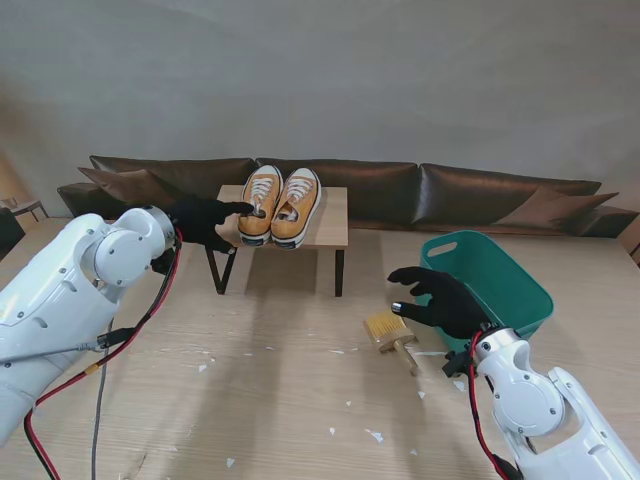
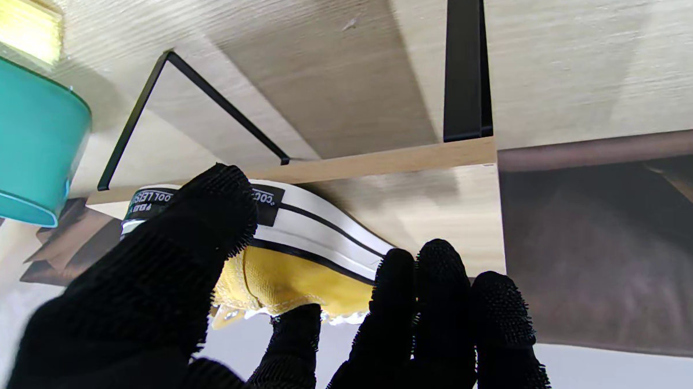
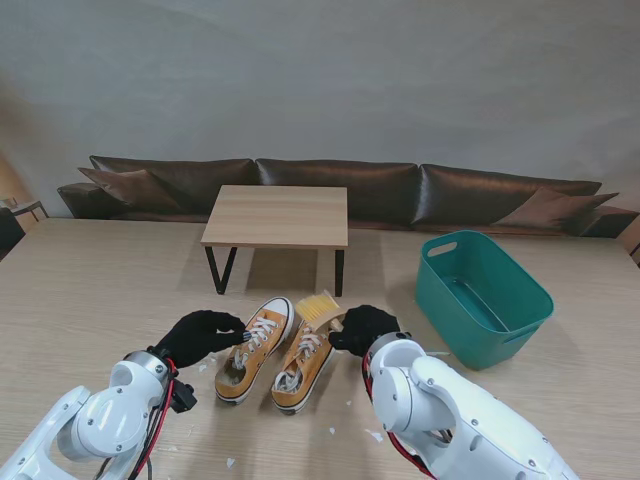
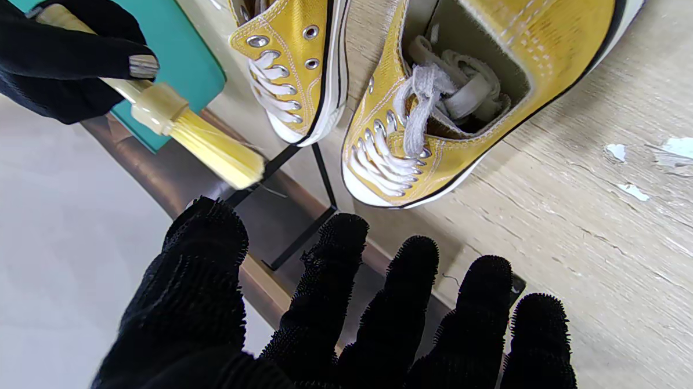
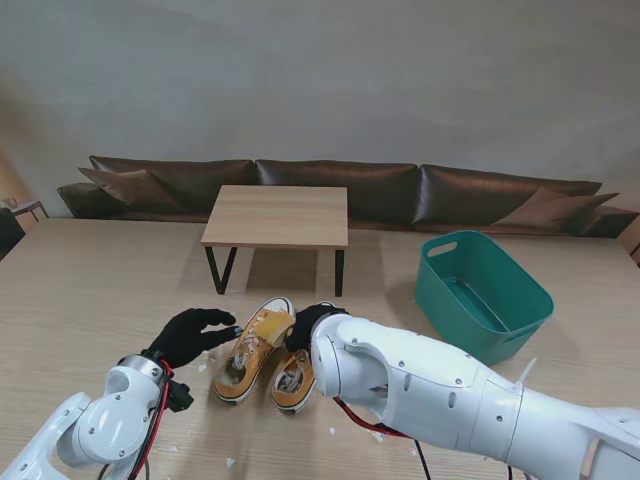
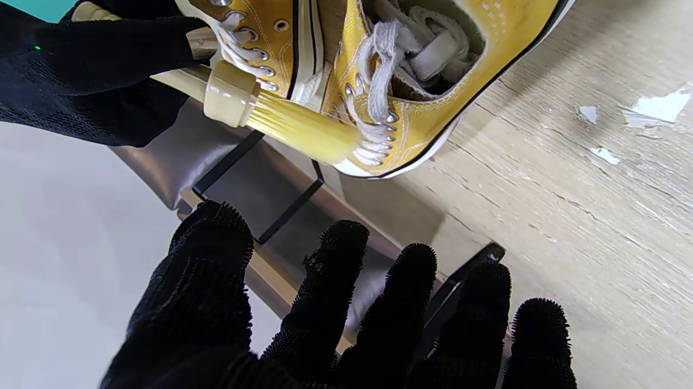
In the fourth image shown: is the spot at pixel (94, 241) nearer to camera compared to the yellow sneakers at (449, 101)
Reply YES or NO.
NO
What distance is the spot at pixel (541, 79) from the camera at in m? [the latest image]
0.140
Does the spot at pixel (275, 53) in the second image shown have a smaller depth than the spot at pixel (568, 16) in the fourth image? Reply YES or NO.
NO
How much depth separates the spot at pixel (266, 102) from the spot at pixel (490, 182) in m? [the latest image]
0.050
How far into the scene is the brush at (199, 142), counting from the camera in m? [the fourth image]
0.224
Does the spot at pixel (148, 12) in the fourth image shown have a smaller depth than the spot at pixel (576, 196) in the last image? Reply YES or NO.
NO
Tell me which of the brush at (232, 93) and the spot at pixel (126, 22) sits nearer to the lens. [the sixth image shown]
spot at pixel (126, 22)
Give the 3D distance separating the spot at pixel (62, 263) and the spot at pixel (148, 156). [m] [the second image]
0.244
